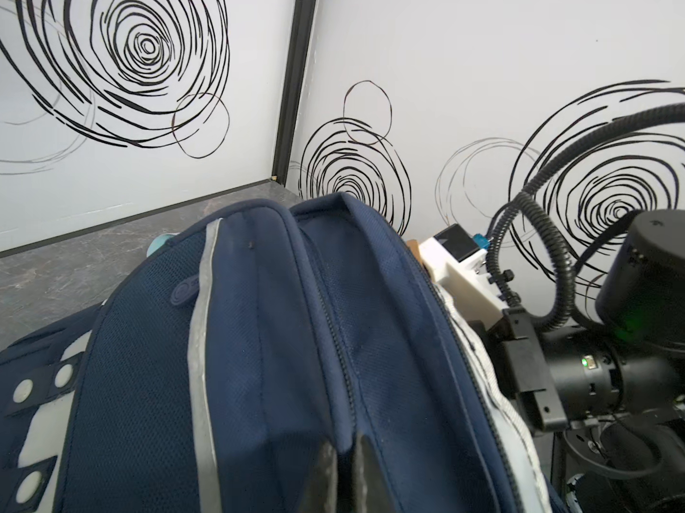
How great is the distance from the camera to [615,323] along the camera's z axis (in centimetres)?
19.3

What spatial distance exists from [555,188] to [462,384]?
56.9 cm

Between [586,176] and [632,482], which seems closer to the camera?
[632,482]

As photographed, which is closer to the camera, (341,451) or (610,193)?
(341,451)

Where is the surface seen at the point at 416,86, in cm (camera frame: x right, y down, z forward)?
(14.1, -30.0, 61.8)

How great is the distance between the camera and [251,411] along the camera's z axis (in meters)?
0.109

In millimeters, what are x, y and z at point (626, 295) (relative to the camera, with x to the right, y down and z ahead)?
(163, 21, 182)

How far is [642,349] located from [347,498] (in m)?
0.211

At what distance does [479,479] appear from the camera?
8.7cm

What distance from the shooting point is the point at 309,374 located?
10.1cm

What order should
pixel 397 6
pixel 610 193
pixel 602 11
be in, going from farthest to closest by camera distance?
1. pixel 397 6
2. pixel 610 193
3. pixel 602 11

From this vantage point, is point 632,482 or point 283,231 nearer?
point 283,231

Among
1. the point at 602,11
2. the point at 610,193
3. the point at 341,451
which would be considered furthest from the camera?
the point at 610,193

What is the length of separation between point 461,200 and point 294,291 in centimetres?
58.8

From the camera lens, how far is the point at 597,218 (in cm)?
52.5

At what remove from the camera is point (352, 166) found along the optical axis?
750mm

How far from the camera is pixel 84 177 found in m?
0.510

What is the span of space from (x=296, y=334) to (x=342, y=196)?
0.064m

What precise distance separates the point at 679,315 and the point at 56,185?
2.270 feet

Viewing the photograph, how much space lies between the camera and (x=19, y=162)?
440 millimetres

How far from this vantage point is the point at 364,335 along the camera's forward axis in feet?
0.376

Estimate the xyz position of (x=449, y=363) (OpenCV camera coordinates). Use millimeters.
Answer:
(33, 31, 99)

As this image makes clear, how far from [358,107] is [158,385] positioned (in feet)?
2.215
